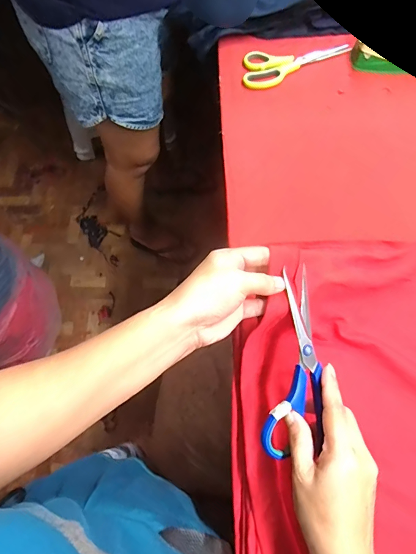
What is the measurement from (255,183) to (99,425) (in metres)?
0.960

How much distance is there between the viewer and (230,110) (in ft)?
2.007

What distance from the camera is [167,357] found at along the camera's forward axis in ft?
1.045

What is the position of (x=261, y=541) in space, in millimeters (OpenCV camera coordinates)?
(50, 247, 353)

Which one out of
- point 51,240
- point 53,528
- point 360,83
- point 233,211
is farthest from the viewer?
point 51,240

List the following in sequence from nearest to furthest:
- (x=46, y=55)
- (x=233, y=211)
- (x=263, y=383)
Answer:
(x=263, y=383) → (x=233, y=211) → (x=46, y=55)

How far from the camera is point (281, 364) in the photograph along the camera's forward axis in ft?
1.354

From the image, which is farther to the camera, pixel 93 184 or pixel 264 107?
pixel 93 184

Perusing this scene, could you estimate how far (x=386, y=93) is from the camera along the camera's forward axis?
0.594 m

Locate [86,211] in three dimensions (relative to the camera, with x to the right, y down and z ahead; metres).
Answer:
(-0.514, -0.276, 1.602)

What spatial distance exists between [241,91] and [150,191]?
104.9 centimetres

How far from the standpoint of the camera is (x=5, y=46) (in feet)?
5.037

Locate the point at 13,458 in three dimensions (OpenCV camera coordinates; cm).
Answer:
(-14.5, 13.5, 28.1)

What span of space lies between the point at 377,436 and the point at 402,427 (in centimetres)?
2.7

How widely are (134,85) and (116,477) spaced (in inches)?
27.33

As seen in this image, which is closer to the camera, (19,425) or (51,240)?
(19,425)

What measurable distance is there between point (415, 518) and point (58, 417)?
14.06 inches

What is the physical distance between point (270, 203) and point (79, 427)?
389 mm

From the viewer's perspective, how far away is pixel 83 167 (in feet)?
5.525

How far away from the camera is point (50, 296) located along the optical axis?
4.029ft

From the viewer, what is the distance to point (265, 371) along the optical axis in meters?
0.415

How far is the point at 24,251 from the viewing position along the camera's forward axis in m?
1.524

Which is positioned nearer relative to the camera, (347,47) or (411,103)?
(411,103)
